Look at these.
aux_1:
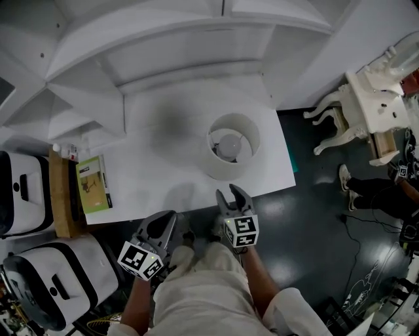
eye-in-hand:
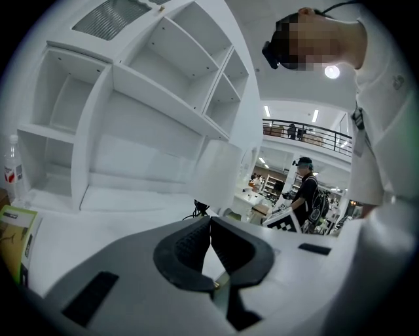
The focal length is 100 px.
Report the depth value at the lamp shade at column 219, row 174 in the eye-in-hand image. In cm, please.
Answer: Roughly 25.4cm.
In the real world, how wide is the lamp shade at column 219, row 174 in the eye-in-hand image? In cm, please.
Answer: Approximately 12.3cm.
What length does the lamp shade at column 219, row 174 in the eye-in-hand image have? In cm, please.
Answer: It measures roughly 17.2cm.
